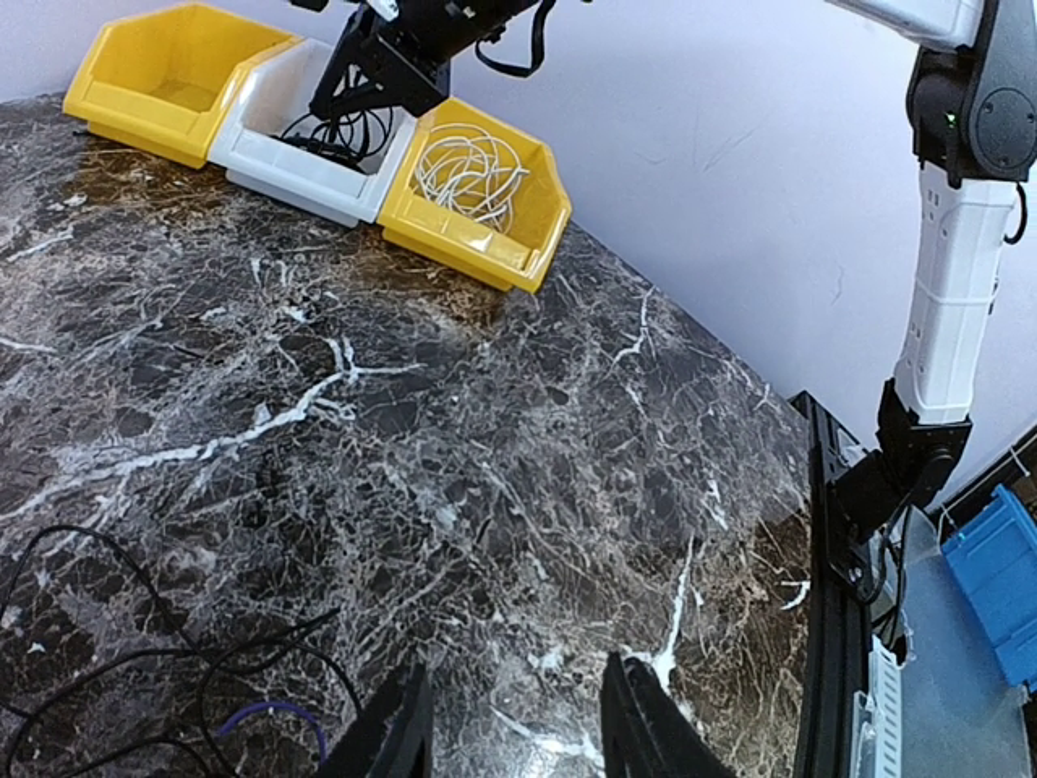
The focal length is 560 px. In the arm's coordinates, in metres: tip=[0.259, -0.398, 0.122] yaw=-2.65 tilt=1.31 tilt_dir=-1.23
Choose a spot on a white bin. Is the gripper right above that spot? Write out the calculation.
White bin: pixel (261, 162)
Where the gripper would land: (361, 764)
Offset right in the image ~ -0.141 m
Offset up in the image ~ 0.291 m
Image right, in the arm's axes = (cos(yaw), sin(yaw)) = (cos(-2.65), sin(-2.65)) = (-0.882, -0.472)
Image up, in the arm's axes = (-sin(yaw), cos(yaw)) = (0.472, -0.882)
Move = offset right * image right + offset up * image up = -0.141 * (-0.882, -0.472) + 0.291 * (0.472, -0.882) = (0.262, -0.190) m
Target = tip + move = (0.259, -0.398) + (0.262, -0.190) = (0.521, -0.588) m
Distance to move = sqrt(0.262**2 + (-0.190)**2) = 0.324 m
Lined up (within 0.02 m)? 0.324 >= 0.02, so no
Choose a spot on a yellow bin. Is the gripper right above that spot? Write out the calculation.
Yellow bin: pixel (509, 260)
Where the gripper would land: (361, 764)
Offset right in the image ~ 0.034 m
Offset up in the image ~ 0.301 m
Image right, in the arm's axes = (cos(yaw), sin(yaw)) = (cos(-2.65), sin(-2.65)) = (-0.882, -0.472)
Image up, in the arm's axes = (-sin(yaw), cos(yaw)) = (0.472, -0.882)
Move = offset right * image right + offset up * image up = 0.034 * (-0.882, -0.472) + 0.301 * (0.472, -0.882) = (0.112, -0.282) m
Target = tip + move = (0.259, -0.398) + (0.112, -0.282) = (0.371, -0.680) m
Distance to move = sqrt(0.112**2 + (-0.282)**2) = 0.303 m
Lined up (within 0.02 m)? 0.303 >= 0.02, so no
